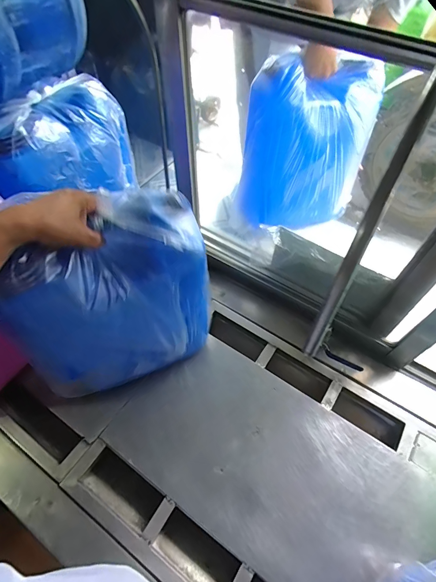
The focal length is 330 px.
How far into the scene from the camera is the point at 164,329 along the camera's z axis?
59.1cm

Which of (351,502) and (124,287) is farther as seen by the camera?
(351,502)

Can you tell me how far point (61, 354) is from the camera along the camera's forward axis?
1.753 feet

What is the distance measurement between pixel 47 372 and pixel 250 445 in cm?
41.7

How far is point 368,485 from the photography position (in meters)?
0.650

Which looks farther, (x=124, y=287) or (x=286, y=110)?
(x=286, y=110)

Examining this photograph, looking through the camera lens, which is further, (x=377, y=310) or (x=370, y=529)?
(x=377, y=310)

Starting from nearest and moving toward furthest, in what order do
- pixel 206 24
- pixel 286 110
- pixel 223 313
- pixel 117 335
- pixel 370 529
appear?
pixel 117 335 → pixel 370 529 → pixel 286 110 → pixel 223 313 → pixel 206 24

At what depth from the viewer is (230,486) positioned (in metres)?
0.639

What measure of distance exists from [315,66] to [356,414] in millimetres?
785

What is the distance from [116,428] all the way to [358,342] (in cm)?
59.3

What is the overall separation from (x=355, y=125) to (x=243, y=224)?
0.373 m

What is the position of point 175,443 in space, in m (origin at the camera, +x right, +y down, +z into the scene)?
(-0.088, 0.320, 0.692)

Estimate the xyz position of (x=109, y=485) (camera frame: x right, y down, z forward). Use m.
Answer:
(-0.224, 0.403, 0.682)

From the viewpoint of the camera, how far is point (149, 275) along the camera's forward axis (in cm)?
48.4

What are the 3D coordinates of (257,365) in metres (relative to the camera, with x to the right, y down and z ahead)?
(0.091, 0.174, 0.768)

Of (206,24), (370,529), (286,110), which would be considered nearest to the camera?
(370,529)

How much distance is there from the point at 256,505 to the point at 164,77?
79.4 cm

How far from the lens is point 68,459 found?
66.8cm

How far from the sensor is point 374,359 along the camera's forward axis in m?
0.796

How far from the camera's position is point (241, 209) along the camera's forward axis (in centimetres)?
95.3

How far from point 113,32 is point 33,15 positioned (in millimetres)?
417

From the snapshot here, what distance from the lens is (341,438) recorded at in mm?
685
